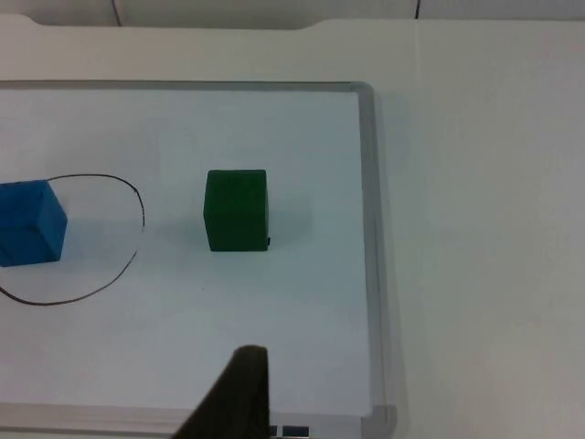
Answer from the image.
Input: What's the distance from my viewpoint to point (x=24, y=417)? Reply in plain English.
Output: 389 millimeters.
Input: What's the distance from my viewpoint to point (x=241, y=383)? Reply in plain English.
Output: 99 millimeters.
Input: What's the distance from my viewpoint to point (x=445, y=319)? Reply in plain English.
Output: 425 millimeters.
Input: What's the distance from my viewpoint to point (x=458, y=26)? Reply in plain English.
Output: 678 millimeters.
